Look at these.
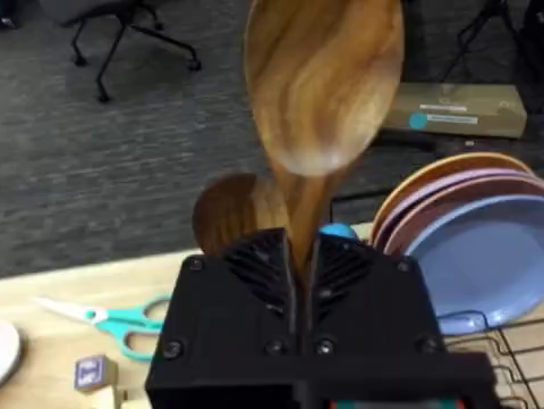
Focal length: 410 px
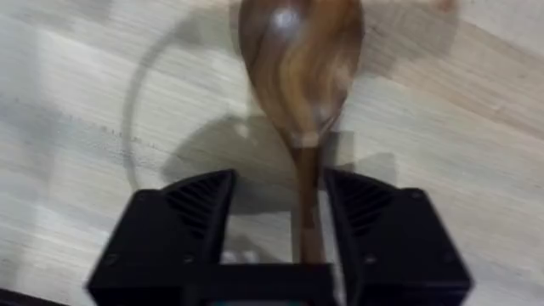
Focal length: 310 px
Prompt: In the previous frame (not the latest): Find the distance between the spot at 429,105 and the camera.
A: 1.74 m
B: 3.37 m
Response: A

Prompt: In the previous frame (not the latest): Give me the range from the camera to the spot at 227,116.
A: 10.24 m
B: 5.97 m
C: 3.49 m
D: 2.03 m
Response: D

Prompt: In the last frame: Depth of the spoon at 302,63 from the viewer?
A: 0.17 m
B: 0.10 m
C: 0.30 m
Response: A

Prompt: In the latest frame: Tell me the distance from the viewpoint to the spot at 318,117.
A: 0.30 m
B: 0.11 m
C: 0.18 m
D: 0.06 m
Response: C

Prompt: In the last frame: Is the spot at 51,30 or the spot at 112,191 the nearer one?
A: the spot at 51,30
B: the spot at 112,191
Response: A

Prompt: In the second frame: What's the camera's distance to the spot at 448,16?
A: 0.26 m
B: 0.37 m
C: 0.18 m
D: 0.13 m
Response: C

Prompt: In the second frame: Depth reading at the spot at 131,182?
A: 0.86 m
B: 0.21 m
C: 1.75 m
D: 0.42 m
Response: B

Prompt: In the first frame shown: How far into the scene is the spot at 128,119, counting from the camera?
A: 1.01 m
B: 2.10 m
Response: B

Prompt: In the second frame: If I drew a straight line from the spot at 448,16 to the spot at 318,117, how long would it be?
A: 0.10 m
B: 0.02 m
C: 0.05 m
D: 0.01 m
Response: A

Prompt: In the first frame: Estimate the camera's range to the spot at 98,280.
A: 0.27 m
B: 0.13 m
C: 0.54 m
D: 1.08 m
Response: C

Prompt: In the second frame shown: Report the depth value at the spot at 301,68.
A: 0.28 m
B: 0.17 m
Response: B

